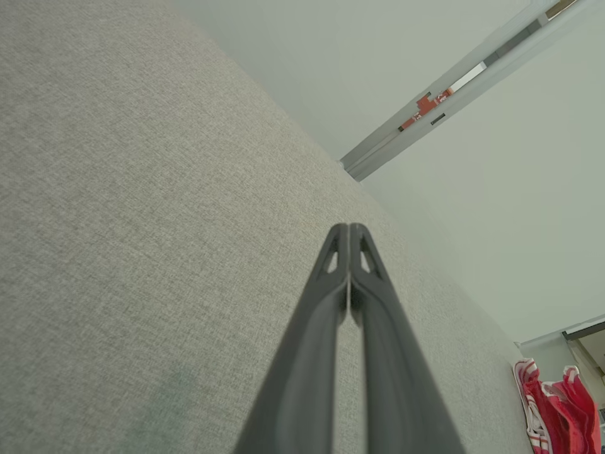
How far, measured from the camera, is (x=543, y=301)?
3.038 feet

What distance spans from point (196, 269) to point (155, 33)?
23.9 cm

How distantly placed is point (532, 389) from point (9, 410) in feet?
2.008

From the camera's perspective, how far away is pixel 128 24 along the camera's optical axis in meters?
0.272

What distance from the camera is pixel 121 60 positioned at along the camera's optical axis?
0.242 m

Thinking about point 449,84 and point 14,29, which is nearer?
point 14,29

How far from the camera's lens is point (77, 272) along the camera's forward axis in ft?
0.512

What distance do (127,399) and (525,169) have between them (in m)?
0.835

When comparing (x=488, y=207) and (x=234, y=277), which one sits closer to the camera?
(x=234, y=277)

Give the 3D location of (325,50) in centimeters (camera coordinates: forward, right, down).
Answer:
(61.6, 4.7, -36.4)

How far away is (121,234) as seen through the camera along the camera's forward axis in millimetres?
177

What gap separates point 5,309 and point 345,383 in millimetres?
194

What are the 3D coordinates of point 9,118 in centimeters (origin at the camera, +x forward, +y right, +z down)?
(16.8, -15.3, -5.7)

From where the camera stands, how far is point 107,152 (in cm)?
19.5

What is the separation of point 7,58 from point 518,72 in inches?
29.21

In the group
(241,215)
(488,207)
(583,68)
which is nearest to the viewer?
(241,215)

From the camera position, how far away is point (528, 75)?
55.5 cm

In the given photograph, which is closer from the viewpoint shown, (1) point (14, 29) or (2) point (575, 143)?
(1) point (14, 29)

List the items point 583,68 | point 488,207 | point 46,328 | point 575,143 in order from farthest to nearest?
point 488,207 > point 575,143 > point 583,68 > point 46,328

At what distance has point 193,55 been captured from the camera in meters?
0.317

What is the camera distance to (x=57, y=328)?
142 mm

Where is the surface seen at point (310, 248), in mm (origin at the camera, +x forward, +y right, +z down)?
(276, 8, 19)

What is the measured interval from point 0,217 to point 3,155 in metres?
0.035
